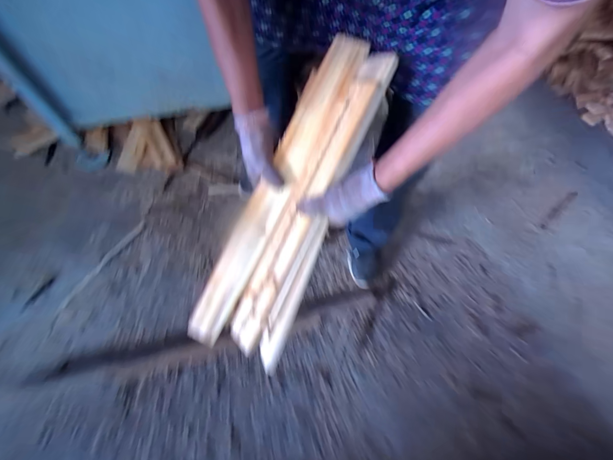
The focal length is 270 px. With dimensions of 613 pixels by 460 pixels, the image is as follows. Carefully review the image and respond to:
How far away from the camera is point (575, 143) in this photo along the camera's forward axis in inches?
48.17

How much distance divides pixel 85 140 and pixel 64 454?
955 millimetres

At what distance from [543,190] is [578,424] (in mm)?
828

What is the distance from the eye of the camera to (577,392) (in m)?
0.761

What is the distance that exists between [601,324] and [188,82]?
1.565m

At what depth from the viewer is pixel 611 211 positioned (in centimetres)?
109.6

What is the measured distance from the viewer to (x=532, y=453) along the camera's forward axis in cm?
66.5

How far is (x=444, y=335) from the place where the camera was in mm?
814

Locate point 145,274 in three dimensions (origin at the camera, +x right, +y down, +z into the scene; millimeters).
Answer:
(-502, 139, 838)

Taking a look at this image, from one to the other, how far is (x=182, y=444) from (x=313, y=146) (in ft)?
2.500

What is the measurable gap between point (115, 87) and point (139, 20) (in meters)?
0.195

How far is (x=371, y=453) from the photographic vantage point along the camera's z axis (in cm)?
67.5

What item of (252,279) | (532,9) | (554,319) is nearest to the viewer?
(532,9)

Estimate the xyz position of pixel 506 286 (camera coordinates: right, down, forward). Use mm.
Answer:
(667, 190, 897)

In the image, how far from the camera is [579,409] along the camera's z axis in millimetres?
730

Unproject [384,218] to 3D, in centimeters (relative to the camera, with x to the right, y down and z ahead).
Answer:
(25.3, -3.8, 87.1)

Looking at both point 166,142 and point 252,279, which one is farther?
point 166,142

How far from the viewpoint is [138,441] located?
2.145ft

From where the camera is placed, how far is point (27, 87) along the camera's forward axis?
0.689 m

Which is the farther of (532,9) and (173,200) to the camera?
(173,200)

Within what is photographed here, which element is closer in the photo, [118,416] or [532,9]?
[532,9]

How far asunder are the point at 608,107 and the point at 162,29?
1631mm

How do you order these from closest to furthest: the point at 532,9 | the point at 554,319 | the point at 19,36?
1. the point at 532,9
2. the point at 19,36
3. the point at 554,319
